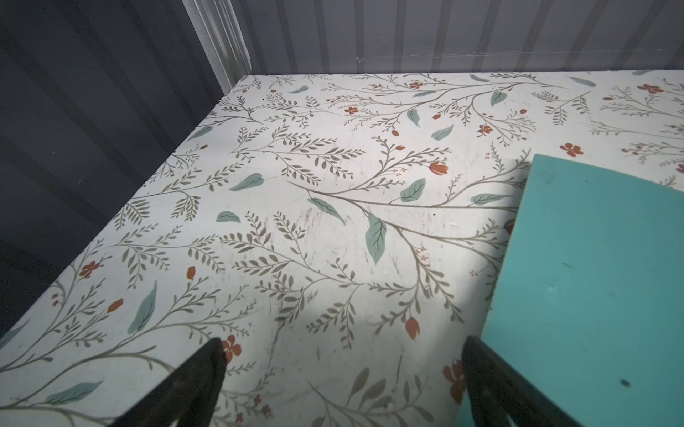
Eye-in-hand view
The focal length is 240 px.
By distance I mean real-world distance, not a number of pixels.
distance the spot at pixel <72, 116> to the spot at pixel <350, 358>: 0.311 meters.
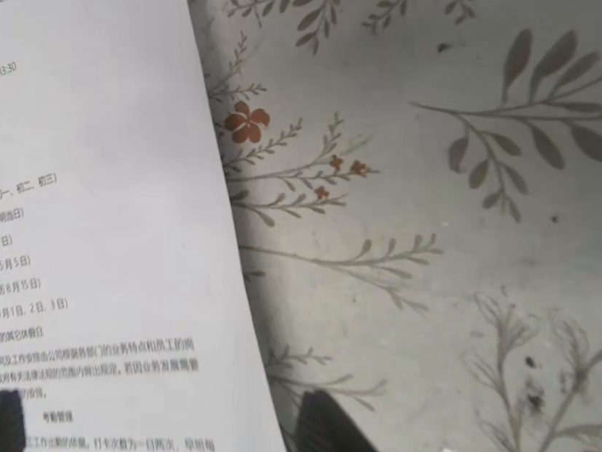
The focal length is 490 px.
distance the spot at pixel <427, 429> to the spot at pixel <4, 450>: 0.124 meters.
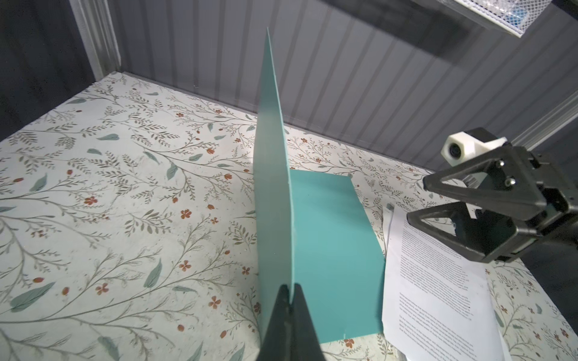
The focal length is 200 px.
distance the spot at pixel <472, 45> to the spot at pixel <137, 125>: 0.772 meters.
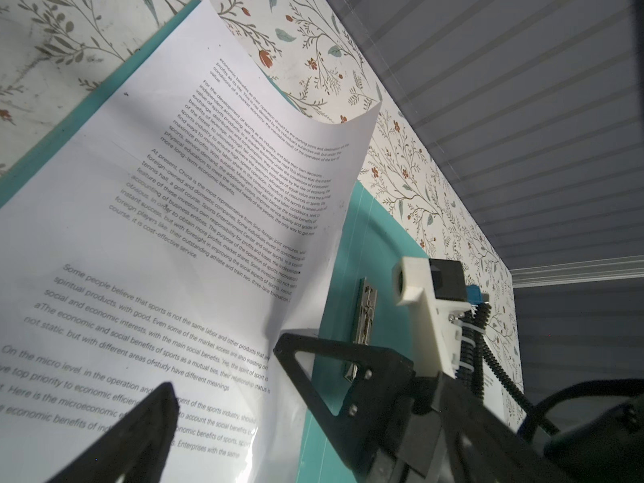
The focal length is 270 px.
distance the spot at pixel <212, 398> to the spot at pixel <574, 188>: 0.733 meters.
